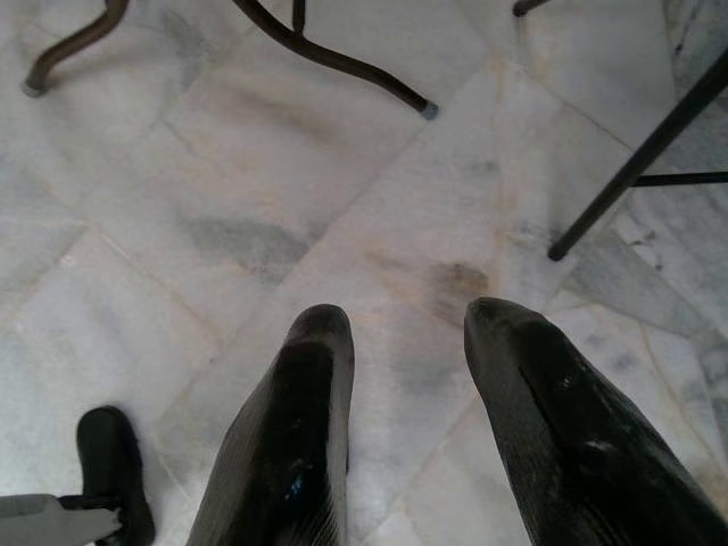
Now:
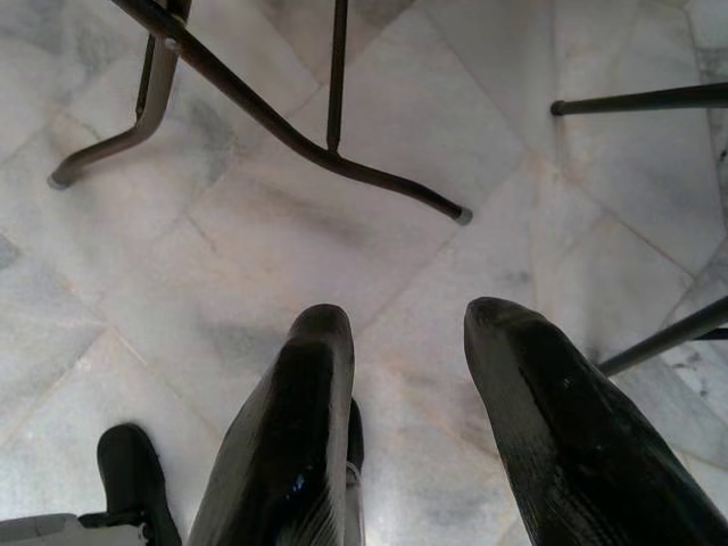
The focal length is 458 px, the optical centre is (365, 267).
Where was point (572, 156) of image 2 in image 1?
[534, 54]
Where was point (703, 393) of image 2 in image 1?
[658, 266]
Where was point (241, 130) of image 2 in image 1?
[211, 36]
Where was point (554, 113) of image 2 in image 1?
[516, 13]
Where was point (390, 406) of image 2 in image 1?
[365, 288]
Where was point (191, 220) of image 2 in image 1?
[166, 123]
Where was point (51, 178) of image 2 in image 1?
[24, 83]
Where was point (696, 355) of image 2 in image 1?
[652, 233]
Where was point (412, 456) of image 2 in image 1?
[387, 332]
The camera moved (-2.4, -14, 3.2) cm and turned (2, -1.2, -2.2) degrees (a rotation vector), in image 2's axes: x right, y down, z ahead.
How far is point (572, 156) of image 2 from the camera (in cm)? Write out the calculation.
In image 1: (534, 54)
Lens distortion: small
Corrected for the turn = (534, 54) rotated by (-2, 1.2, 2.2) degrees = (550, 78)
Disparity in y = 78 - 156 = -78 px
Pixels from centre = 78 - 267 = -189 px
Depth = (focal length * move down - pixels from centre * move ahead) / disparity = (458 * (-14) - (-189) * 3.2) / (-78) = (-6412 - (-604.8)) / (-78) = -5807.2 / (-78) = 74.5 cm
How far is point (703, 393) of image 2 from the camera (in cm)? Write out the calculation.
In image 1: (658, 266)
Lens distortion: small
Corrected for the turn = (658, 266) rotated by (-2, 1.2, 2.2) degrees = (672, 294)
Disparity in y = 294 - 393 = -99 px
Pixels from centre = 294 - 267 = 27 px
Depth = (focal length * move down - pixels from centre * move ahead) / disparity = (458 * (-14) - 27 * 3.2) / (-99) = (-6412 - 86.4) / (-99) = -6498.4 / (-99) = 65.6 cm
